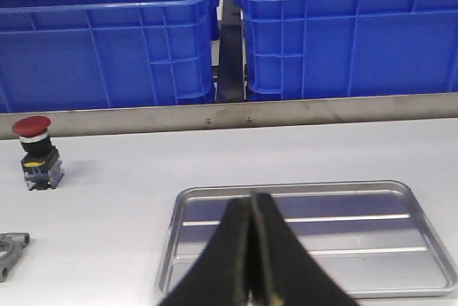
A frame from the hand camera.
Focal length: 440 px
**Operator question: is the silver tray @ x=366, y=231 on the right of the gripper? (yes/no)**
Yes

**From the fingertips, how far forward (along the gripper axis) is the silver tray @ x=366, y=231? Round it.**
24 cm

